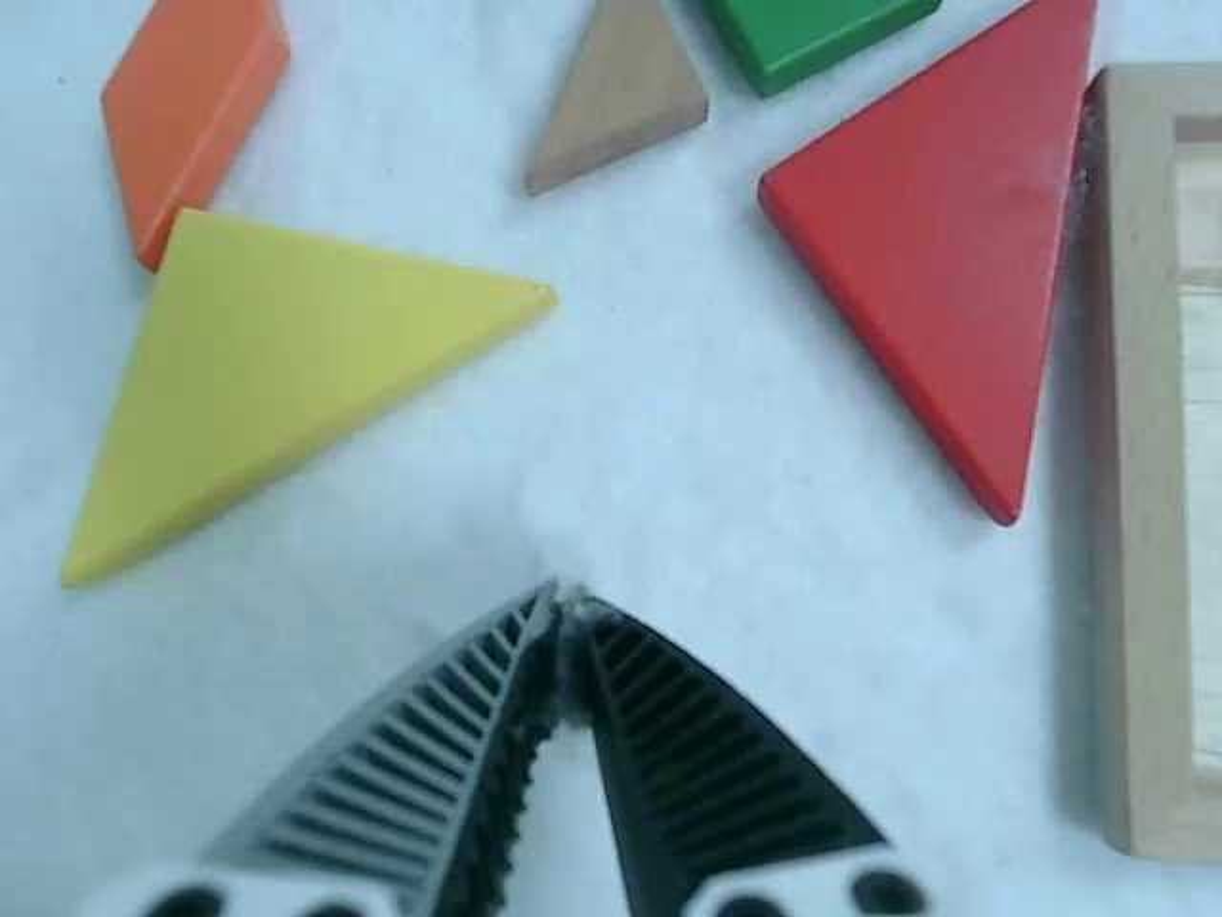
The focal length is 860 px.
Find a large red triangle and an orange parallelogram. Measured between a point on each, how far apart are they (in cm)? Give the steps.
Large red triangle: at (955, 251), depth ≈ 13.0 cm
Orange parallelogram: at (193, 106), depth ≈ 14.6 cm
Difference across the image ≈ 12.5 cm
Depth difference = 14.6 − 13.0 = 1.6 cm
Straight-line distance = √(difference across the image² + depth difference²) = √(12.5² + 1.6²) = 12.6 cm
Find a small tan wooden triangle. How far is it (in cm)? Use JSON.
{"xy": [621, 98], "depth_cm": 13.7}
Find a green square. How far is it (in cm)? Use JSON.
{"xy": [812, 29], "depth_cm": 13.3}
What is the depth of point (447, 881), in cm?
7.9
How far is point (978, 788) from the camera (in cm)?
12.5
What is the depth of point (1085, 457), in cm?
12.9
